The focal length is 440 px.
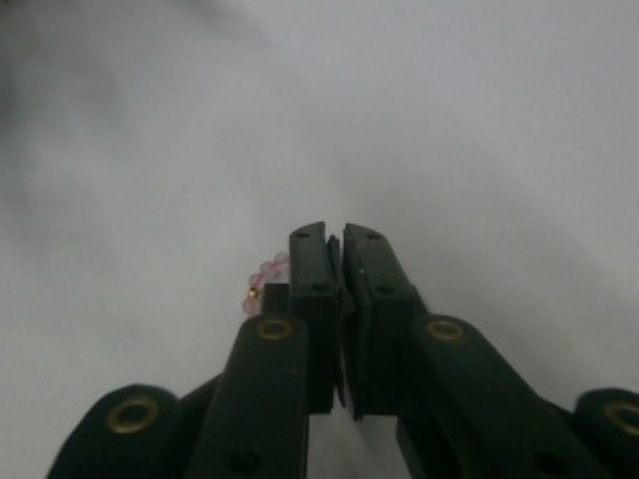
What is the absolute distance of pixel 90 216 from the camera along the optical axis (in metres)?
0.13

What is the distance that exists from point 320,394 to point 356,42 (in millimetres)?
132

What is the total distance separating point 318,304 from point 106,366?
70 millimetres

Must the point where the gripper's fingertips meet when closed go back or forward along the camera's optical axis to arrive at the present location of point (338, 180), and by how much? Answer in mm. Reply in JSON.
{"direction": "forward", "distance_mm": 23}

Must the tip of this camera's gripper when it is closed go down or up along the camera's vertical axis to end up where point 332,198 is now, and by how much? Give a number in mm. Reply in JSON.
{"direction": "up", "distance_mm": 19}

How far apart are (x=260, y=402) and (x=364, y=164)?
0.319 ft

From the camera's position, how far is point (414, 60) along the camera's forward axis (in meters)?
0.16

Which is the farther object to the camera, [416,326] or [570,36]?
[570,36]

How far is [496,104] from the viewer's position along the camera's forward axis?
0.487 ft

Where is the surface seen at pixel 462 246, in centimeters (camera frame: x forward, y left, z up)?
(12.5, -4.0, -0.2)

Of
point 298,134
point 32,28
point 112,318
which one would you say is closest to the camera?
point 112,318

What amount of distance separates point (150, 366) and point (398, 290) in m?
0.07

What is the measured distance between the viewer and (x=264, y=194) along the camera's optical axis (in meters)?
0.13

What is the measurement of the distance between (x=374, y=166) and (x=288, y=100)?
0.131ft

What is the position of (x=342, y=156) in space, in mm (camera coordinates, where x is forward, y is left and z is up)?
(140, -7, 27)

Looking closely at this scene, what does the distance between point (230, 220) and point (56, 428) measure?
0.232 ft

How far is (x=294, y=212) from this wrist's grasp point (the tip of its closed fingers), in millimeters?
25

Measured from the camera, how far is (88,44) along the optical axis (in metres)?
0.17

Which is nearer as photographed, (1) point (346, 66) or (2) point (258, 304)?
(2) point (258, 304)

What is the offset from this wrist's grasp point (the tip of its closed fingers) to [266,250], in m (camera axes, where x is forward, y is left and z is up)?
(0.012, 0.017, 0.003)

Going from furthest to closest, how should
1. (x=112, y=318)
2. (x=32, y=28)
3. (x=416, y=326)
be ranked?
(x=32, y=28)
(x=112, y=318)
(x=416, y=326)

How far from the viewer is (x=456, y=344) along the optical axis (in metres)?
0.07

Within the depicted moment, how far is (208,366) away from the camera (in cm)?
11.1

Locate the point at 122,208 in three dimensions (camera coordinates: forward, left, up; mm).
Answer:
(132, 62, 10)

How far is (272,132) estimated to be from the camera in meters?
0.14

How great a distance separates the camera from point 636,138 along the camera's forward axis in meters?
0.14

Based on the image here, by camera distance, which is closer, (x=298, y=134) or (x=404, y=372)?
(x=404, y=372)
